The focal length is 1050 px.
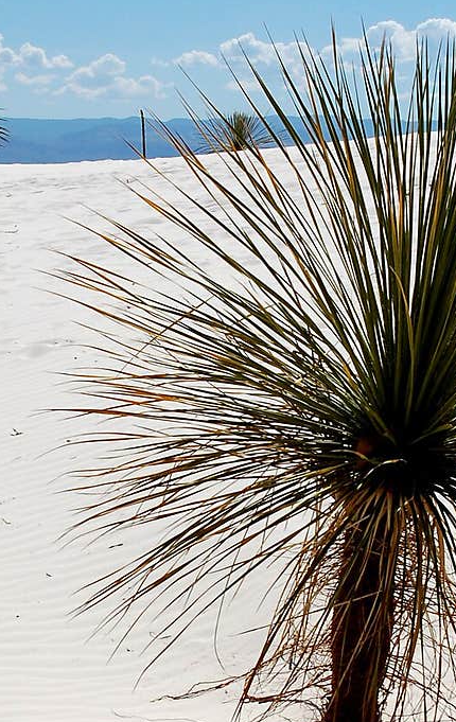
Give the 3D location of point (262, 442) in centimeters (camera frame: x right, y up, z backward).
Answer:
(11, -25, -319)

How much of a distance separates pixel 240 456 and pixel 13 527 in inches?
136

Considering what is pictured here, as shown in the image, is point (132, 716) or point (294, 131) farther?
point (132, 716)

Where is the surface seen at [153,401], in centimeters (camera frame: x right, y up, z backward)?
(-28, -15, -387)

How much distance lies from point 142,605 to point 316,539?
2.84m

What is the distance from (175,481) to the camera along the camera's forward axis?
11.3 ft

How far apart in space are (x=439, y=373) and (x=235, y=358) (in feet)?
2.07

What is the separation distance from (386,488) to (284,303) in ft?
2.29

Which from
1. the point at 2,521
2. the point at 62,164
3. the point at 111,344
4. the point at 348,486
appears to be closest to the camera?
the point at 348,486

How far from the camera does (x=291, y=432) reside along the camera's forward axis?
10.6 feet

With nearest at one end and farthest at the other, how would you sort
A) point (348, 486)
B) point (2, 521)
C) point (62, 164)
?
point (348, 486) < point (2, 521) < point (62, 164)

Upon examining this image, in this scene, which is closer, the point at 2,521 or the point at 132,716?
the point at 132,716

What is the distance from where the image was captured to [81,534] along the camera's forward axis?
6.18m

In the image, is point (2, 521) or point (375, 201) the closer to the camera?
point (375, 201)

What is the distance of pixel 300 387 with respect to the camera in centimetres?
327

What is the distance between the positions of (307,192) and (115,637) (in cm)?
272

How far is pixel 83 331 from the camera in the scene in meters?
9.25

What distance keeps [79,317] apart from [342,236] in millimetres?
6531

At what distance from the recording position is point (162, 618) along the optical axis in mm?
5437

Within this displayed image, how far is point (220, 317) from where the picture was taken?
381cm

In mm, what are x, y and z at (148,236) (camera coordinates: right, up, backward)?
(-905, 1396, -12290)

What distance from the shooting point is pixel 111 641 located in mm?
5218

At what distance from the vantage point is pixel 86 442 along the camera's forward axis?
22.3 ft
